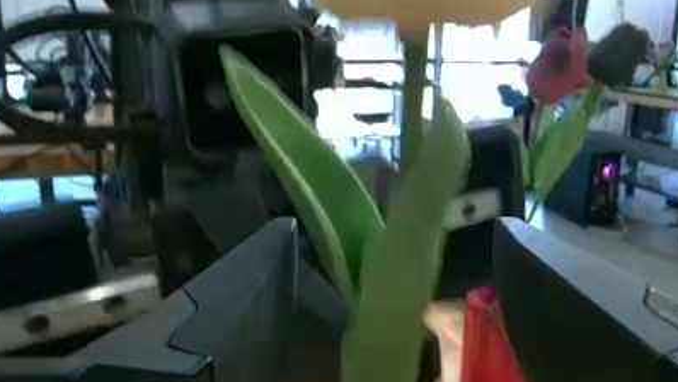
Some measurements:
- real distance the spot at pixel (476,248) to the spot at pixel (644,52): 0.26 meters
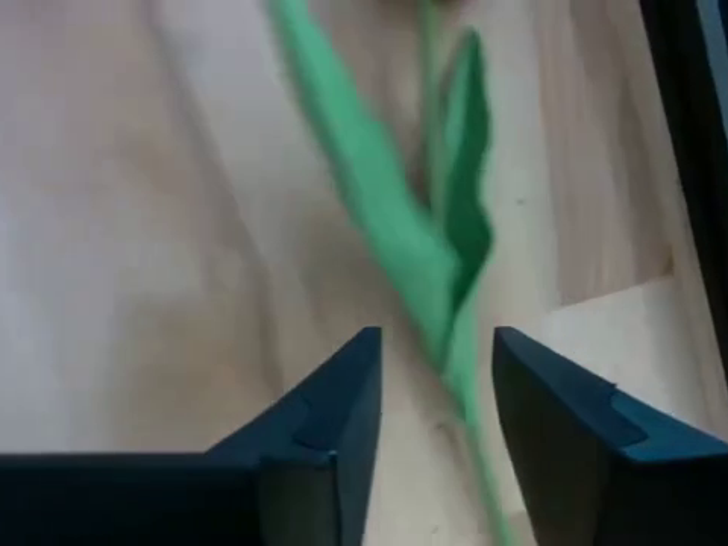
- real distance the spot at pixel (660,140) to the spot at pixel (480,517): 0.12 meters
